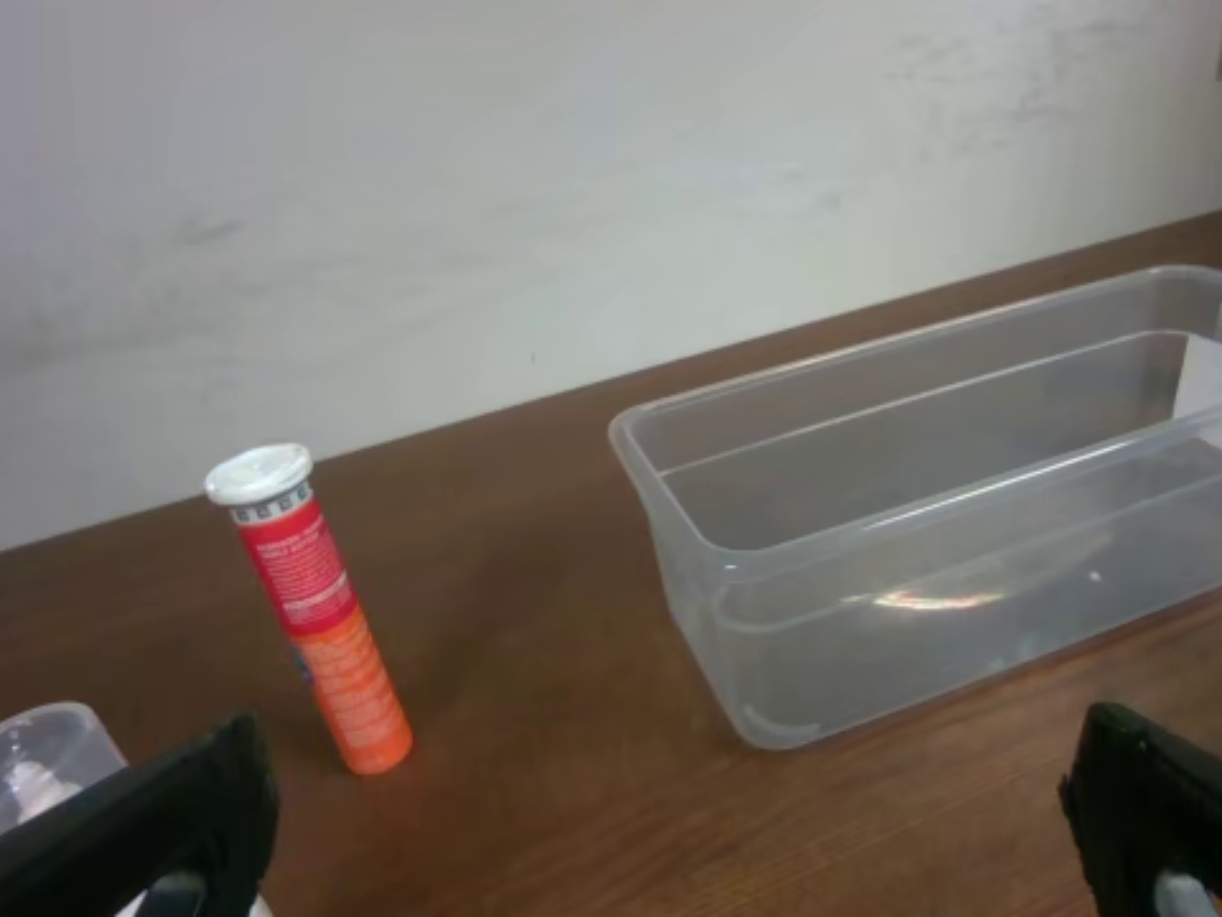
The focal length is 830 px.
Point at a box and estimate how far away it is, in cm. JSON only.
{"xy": [958, 492], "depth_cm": 28.1}
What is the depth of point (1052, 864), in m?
0.260
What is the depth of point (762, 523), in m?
0.405
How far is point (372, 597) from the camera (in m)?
0.446
